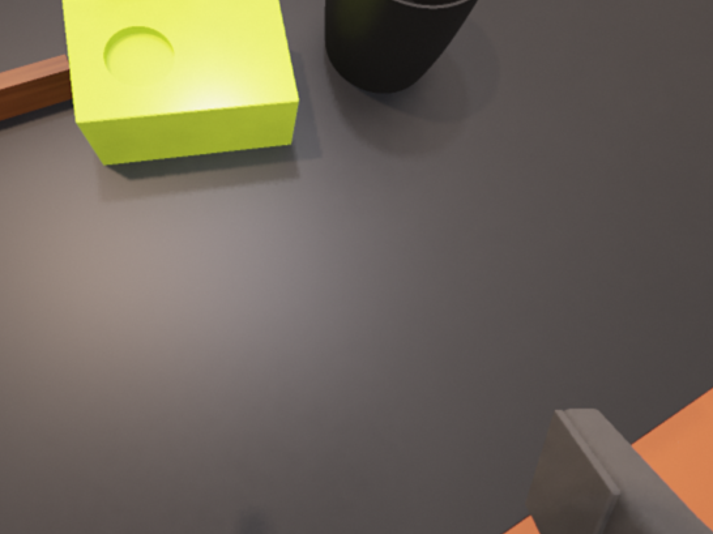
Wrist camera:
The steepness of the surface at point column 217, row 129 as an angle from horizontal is 90 deg.
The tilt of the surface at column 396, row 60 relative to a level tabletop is 86 deg.
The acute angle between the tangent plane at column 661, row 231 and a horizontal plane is 0 deg.
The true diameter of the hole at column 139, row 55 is 0.03 m.
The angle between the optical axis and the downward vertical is 19 deg.
